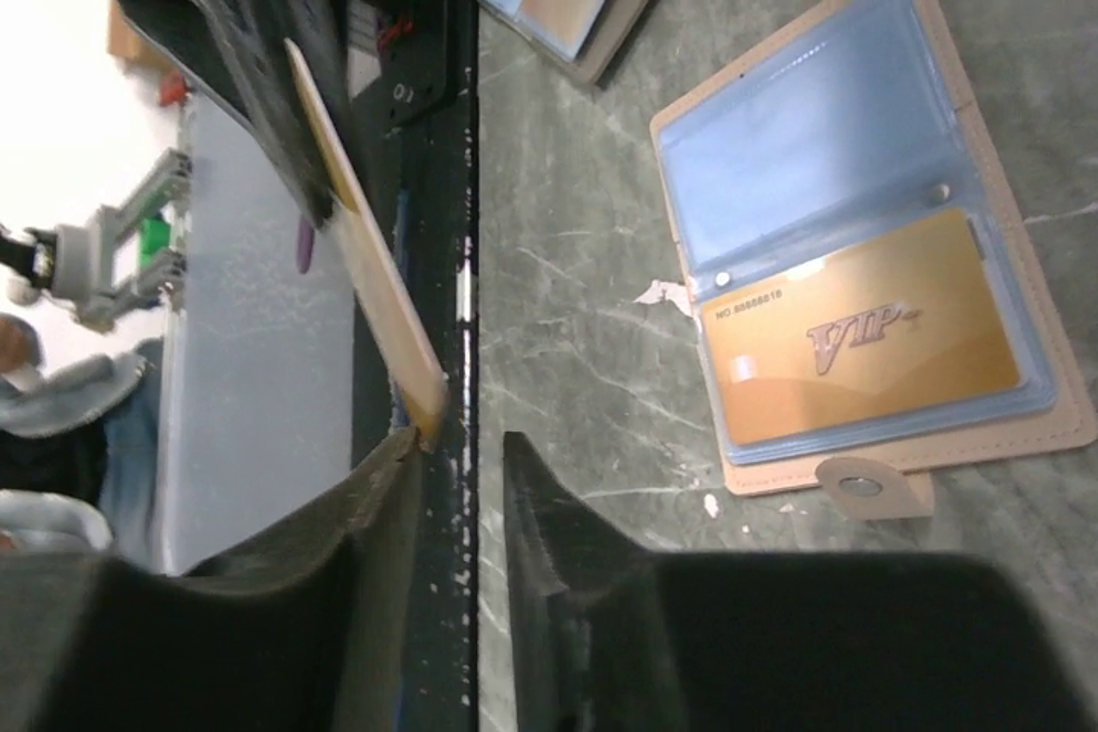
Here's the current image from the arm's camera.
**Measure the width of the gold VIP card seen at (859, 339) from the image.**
5.5 centimetres.

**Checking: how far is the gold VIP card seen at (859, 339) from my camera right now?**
21.2 centimetres.

